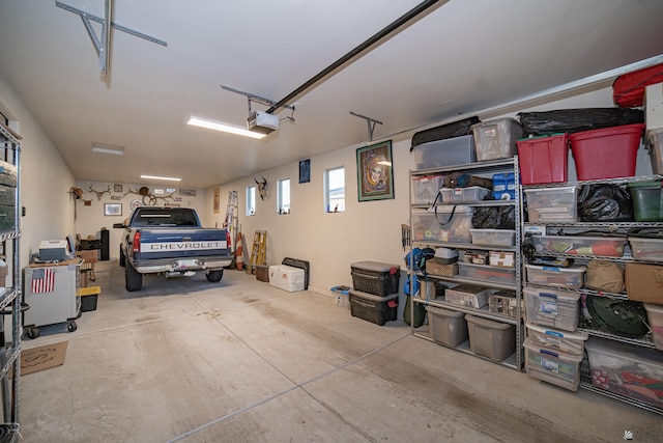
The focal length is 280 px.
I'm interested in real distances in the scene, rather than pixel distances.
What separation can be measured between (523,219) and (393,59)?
1.97 m

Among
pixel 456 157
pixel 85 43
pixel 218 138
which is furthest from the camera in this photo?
pixel 218 138

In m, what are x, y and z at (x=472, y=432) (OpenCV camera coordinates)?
(0.93, 1.39, 1.86)

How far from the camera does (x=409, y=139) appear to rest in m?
4.16

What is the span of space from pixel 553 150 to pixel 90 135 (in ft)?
20.2

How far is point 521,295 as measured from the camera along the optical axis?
2.74 m

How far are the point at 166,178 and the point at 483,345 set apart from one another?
923cm

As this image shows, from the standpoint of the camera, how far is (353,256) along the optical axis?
16.3ft

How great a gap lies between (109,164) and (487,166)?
26.3 ft

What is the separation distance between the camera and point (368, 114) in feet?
11.6

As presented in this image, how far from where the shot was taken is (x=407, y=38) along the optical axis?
6.82 feet

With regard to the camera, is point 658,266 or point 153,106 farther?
point 153,106

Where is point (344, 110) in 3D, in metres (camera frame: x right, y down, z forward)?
(0.16, -1.34, 3.41)

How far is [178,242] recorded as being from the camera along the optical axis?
507cm

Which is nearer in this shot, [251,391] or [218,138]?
[251,391]

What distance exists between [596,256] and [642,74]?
140 cm

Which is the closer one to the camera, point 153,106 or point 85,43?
point 85,43

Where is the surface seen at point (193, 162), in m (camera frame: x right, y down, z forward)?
(-3.18, -1.36, 6.46)

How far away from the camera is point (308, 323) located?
385 centimetres

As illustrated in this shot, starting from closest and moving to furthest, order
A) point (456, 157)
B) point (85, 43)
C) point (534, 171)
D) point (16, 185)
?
point (16, 185) → point (85, 43) → point (534, 171) → point (456, 157)

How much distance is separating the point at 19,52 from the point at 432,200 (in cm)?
404

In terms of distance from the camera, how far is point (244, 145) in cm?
506

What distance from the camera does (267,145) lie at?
506 centimetres
